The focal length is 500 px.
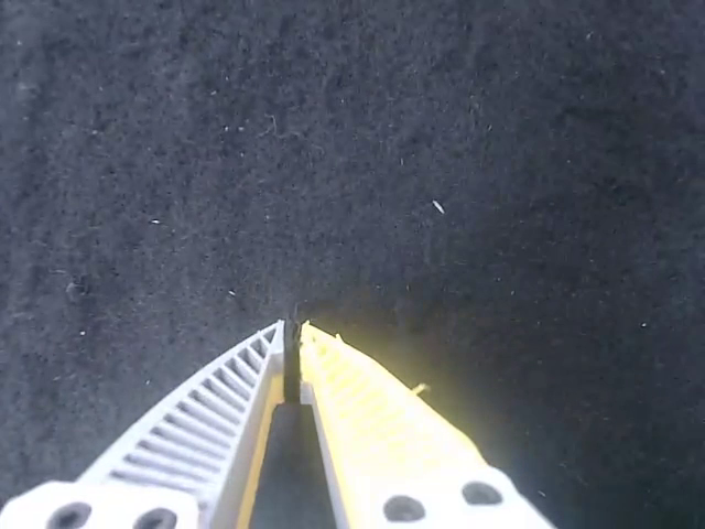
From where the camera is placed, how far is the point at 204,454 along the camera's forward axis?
8.2cm

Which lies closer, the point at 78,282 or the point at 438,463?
the point at 438,463

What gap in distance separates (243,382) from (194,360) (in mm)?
40

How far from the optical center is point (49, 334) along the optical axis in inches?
5.44

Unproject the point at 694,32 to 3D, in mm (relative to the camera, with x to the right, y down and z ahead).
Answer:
(98, -62, 137)

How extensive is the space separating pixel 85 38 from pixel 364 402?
0.129 metres

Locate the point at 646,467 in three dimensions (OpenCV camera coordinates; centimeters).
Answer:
(7.9, 5.4, 12.9)

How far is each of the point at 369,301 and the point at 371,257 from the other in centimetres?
1.2

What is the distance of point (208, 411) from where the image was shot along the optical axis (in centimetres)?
9.1

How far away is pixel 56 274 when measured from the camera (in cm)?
13.9

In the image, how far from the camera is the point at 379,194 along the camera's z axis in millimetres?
137

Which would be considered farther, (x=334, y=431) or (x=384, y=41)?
(x=384, y=41)

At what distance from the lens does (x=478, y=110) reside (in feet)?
0.452

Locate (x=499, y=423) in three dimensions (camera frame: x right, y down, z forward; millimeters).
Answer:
(42, 43, 132)

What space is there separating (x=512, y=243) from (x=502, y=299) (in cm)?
1.5

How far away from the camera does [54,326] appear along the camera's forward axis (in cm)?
13.8

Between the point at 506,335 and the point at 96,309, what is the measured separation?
11.1 centimetres

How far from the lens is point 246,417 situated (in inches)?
3.58

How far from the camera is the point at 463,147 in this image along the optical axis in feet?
0.450

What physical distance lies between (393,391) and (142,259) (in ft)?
0.266

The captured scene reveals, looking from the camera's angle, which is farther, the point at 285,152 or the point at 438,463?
the point at 285,152
